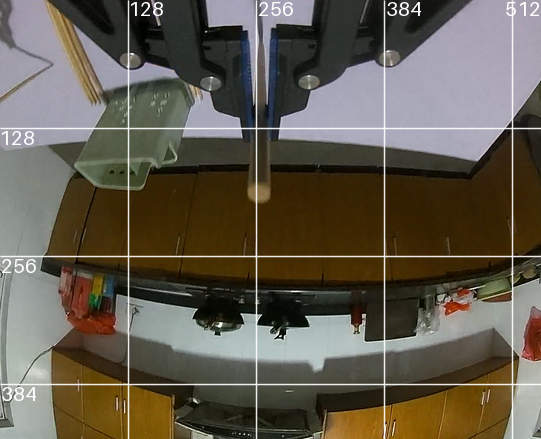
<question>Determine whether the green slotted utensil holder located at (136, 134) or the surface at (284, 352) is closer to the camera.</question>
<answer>the green slotted utensil holder located at (136, 134)</answer>
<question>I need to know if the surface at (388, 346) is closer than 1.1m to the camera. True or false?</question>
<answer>false</answer>
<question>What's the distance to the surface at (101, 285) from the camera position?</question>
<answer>approximately 1.69m</answer>
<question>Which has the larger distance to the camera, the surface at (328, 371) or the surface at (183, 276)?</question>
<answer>the surface at (328, 371)</answer>
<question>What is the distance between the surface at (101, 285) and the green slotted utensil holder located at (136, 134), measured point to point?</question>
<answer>approximately 1.94m</answer>
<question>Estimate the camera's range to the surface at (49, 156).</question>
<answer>approximately 1.41m</answer>
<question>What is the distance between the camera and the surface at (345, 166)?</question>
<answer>approximately 1.59m</answer>
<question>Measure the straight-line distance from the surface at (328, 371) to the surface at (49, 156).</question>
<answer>approximately 2.61m</answer>
